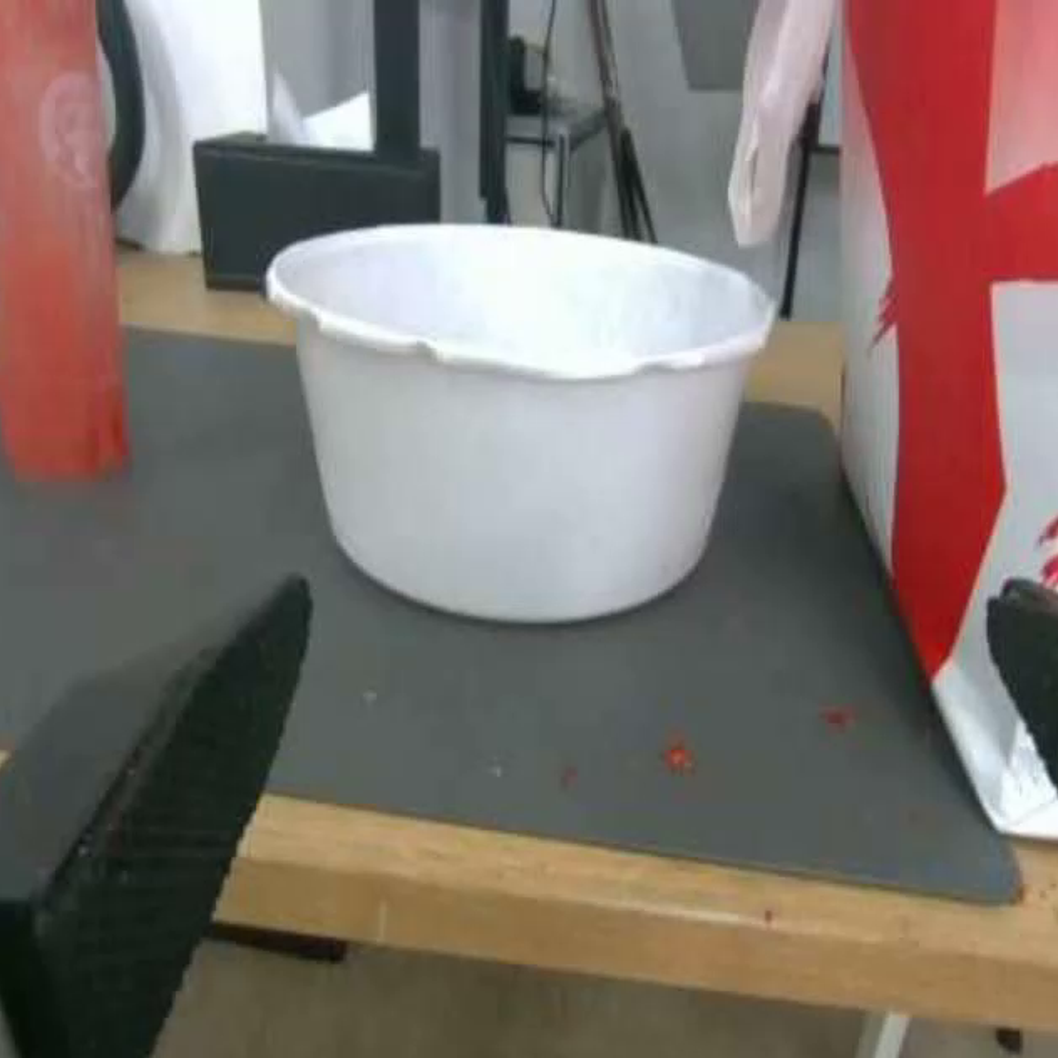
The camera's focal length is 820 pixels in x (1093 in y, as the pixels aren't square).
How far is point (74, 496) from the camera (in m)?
0.404
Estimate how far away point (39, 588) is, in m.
0.338
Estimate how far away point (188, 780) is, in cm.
8.4
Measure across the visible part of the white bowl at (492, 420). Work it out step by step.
True size ≈ 17.4 cm
Opposite edges: (307, 400), (728, 447)
Size in the image = sqrt((728 - 307)^2 + (447 - 400)^2) = 424 px
